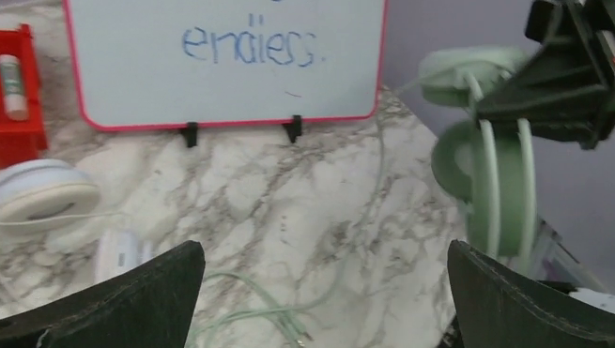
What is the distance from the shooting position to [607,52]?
25.1 cm

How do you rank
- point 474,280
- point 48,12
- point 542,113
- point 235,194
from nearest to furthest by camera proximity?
point 474,280 → point 542,113 → point 235,194 → point 48,12

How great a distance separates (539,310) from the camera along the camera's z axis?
77mm

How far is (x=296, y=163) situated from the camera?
0.61 metres

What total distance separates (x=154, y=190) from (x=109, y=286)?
16.82 inches

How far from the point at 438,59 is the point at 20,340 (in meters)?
0.32

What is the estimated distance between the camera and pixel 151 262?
0.12m

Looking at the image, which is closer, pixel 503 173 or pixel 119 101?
pixel 503 173

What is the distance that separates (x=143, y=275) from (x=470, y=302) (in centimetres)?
9.2

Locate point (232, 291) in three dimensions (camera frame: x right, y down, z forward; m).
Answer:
(-0.086, 0.137, 0.475)

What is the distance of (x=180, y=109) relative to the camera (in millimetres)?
532

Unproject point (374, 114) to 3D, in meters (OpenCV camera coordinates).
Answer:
(0.122, -0.107, 0.737)

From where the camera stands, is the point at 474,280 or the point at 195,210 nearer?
the point at 474,280

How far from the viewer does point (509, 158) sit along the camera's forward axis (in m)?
0.28

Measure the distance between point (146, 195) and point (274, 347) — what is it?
9.22 inches

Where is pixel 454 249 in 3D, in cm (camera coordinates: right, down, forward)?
(5.1, 2.6, 13.4)

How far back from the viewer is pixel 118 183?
0.50 meters

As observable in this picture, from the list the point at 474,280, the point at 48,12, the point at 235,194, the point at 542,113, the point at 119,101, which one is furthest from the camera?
the point at 48,12

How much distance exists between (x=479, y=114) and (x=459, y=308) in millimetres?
188

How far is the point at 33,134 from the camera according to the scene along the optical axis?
1.362 feet

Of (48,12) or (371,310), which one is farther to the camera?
(48,12)

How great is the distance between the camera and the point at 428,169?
2.340 feet

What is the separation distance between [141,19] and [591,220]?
0.78 metres
